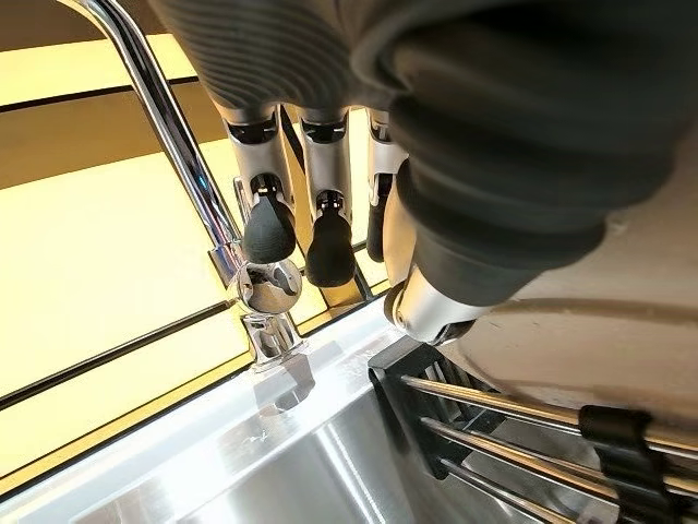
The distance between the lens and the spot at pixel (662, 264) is 0.08 m.
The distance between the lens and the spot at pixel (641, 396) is 0.12 m.
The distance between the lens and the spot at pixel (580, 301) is 0.11 m.
